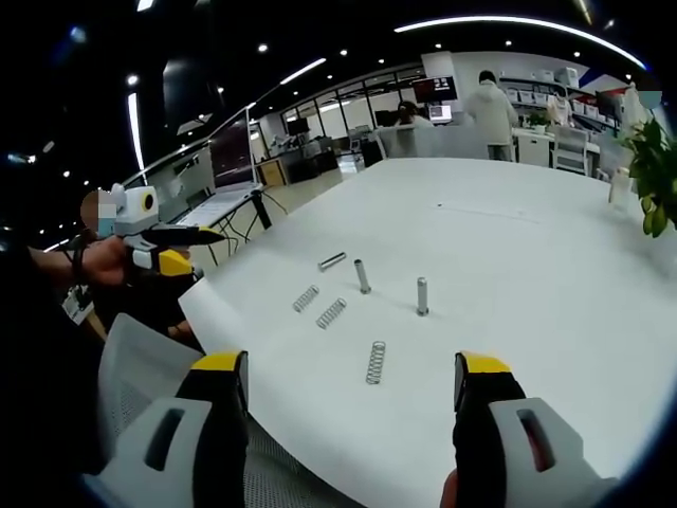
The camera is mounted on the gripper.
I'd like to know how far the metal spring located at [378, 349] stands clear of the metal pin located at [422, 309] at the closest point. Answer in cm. 6
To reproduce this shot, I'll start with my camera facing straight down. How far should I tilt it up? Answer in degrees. 59
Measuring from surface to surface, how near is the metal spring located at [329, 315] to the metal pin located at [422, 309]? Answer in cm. 11
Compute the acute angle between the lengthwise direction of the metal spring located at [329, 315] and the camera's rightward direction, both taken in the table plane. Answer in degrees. 46
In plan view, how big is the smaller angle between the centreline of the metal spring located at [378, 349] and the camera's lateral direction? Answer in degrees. 76
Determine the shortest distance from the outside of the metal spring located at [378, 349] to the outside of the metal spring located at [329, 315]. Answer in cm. 8
